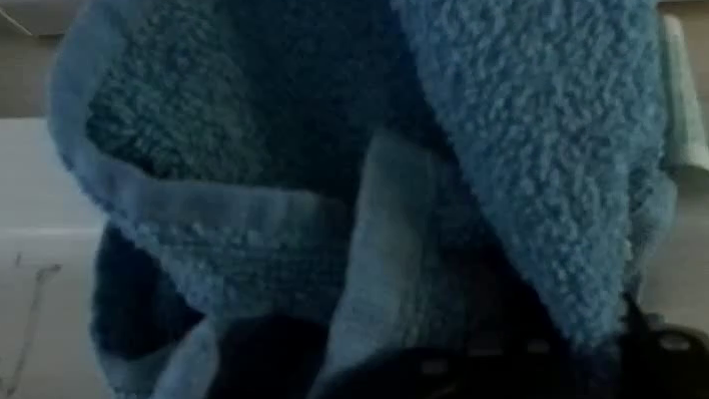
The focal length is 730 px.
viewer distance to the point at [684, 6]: 0.734 meters.
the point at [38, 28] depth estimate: 0.778 meters.
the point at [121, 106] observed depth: 0.172 meters.
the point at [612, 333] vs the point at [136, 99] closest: The point at [612, 333].
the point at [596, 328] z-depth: 0.132 meters.
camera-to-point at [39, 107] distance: 0.793 meters.
